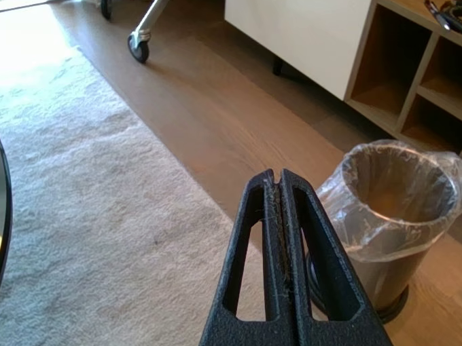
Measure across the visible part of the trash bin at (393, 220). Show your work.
Real span ≈ 19.4 cm
Opposite edges: (329, 178), (431, 245)
Span in the image = √((431 − 329)² + (245 − 178)²) = 122 px
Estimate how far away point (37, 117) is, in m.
1.311
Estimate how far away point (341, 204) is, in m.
0.710
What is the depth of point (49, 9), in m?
1.799
